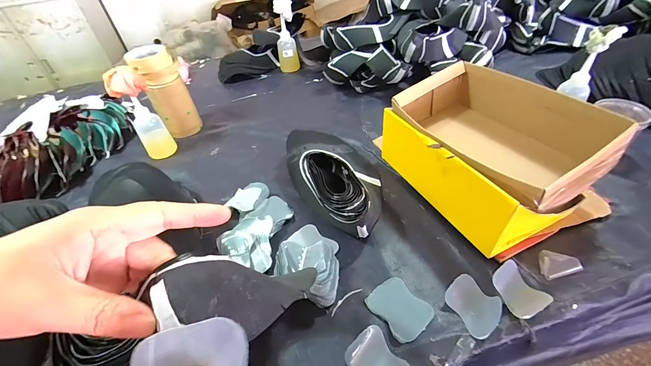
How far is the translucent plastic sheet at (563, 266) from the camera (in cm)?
42.0
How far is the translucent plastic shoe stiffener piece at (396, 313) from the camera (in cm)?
40.4
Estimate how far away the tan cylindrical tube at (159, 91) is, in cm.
72.1
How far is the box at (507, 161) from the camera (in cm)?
51.0
